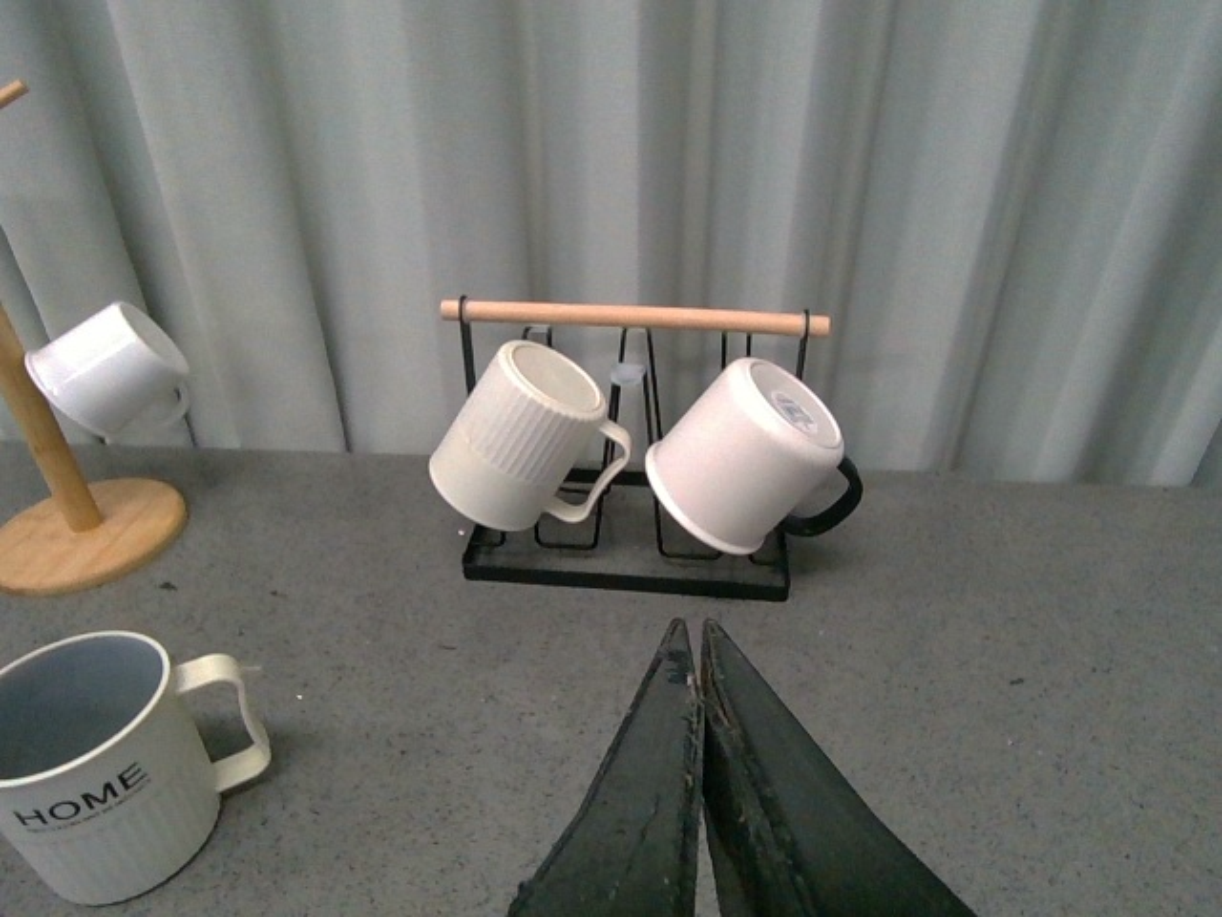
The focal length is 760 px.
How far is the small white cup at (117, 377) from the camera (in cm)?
48.4
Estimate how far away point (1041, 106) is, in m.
0.528
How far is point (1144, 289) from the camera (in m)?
0.564
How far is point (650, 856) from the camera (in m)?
0.061
